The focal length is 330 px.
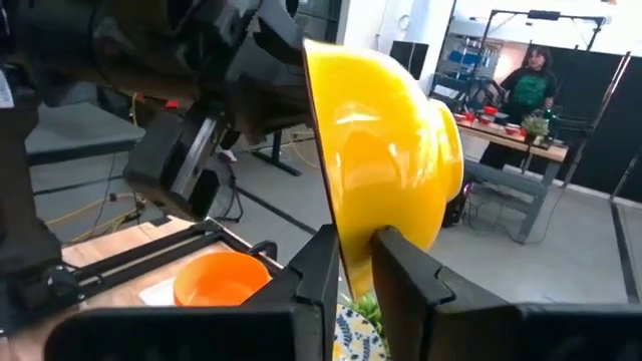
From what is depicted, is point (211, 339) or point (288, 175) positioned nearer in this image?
point (211, 339)

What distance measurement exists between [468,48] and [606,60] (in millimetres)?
1273

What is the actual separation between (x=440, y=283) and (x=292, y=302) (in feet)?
0.099

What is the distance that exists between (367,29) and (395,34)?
0.339 metres

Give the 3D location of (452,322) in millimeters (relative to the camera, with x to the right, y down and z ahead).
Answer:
(20, 23, 52)

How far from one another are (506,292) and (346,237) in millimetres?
2494

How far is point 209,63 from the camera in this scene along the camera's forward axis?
0.575 feet

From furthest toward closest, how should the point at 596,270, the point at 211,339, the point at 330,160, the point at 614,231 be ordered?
1. the point at 614,231
2. the point at 596,270
3. the point at 330,160
4. the point at 211,339

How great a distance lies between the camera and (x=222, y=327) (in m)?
0.035

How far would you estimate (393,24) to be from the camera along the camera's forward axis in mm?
3767

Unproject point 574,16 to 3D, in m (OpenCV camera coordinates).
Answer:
(2.387, -1.595, 3.139)

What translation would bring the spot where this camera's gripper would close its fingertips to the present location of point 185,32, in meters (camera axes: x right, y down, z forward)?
(-0.084, -0.094, 0.055)

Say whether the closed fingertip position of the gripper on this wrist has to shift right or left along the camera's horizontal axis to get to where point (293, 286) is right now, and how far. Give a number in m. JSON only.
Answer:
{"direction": "left", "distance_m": 0.018}

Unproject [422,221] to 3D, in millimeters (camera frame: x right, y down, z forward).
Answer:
(31, 13, 107)

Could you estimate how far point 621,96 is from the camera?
324.0 cm

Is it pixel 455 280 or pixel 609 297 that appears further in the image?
pixel 609 297

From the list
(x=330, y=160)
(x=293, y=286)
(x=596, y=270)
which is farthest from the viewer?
(x=596, y=270)

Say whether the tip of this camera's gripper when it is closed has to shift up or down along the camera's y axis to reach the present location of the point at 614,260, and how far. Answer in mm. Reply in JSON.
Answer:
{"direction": "down", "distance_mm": 672}

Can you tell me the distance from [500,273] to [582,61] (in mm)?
2380

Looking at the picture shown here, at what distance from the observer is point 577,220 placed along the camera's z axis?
135.71 inches

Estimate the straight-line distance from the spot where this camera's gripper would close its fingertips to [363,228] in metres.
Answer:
0.010

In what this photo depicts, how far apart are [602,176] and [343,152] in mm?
4397

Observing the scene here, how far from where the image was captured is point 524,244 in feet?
9.195

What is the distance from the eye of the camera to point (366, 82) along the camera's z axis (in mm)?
104

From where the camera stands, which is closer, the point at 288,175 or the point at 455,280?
the point at 455,280

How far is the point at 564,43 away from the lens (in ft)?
10.477

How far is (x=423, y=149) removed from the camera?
0.104 metres
